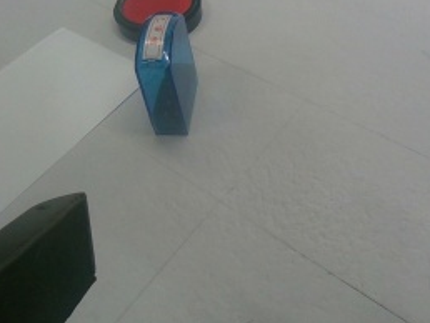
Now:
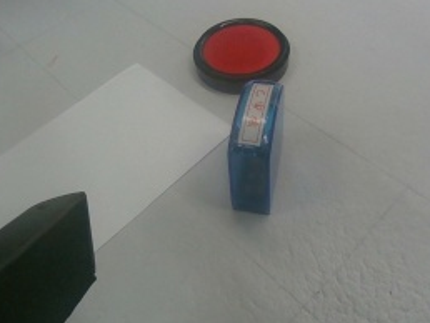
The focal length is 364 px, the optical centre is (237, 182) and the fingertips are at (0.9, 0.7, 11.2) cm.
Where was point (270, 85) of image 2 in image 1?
[170, 15]
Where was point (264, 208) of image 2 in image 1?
[182, 129]
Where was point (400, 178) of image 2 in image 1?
[300, 94]
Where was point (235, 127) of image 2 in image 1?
[139, 47]
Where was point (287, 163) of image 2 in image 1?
[203, 94]
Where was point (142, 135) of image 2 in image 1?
[70, 86]
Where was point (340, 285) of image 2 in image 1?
[251, 181]
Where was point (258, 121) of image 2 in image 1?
[158, 40]
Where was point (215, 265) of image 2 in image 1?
[142, 180]
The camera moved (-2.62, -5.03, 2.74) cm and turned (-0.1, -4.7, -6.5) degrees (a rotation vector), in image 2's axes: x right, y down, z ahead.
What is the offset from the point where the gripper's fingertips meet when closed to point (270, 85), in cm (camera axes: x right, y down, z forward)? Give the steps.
Same point in image 1: (170, 15)
Lens distortion: small
Corrected for the turn = (170, 15) rotated by (0.1, 4.7, 6.5) degrees = (219, 11)
Disparity in y = 11 − 85 = -74 px
Pixels from centre = 11 − 182 = -171 px
Depth = (focal length × move down − pixels from centre × move ahead) ÷ disparity = (364 × (-5.03) − (-171) × 2.74) ÷ (-74) = (-1830.92 − (-468.54)) ÷ (-74) = -1362.38 ÷ (-74) = 18.4 cm
Right of the camera = (x − centre x) × depth ÷ focal length = (270 − 237) × 18.4 ÷ 364 = 1.7 cm
Down from the camera = (y − centre y) × depth ÷ focal length = (85 − 182) × 18.4 ÷ 364 = -4.9 cm
Offset = (right, down, depth) − fingertips = (1.7, -4.9, 18.4) − (0.9, 0.7, 11.2) = (0.8, -5.6, 7.2) cm
Between the fingers? no
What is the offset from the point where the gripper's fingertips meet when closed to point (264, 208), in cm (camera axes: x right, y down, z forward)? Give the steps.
Same point in image 1: (182, 129)
Lens distortion: small
Corrected for the turn = (182, 129) rotated by (0.1, 4.7, 6.5) degrees = (218, 125)
Disparity in y = 125 − 208 = -83 px
Pixels from centre = 125 − 182 = -57 px
Depth = (focal length × move down − pixels from centre × move ahead) ÷ disparity = (364 × (-5.03) − (-57) × 2.74) ÷ (-83) = (-1830.92 − (-156.18)) ÷ (-83) = -1674.74 ÷ (-83) = 20.2 cm
Right of the camera = (x − centre x) × depth ÷ focal length = (264 − 237) × 20.2 ÷ 364 = 1.5 cm
Down from the camera = (y − centre y) × depth ÷ focal length = (208 − 182) × 20.2 ÷ 364 = 1.4 cm
Offset = (right, down, depth) − fingertips = (1.5, 1.4, 20.2) − (0.9, 0.7, 11.2) = (0.6, 0.7, 9.0) cm
Between the fingers? no
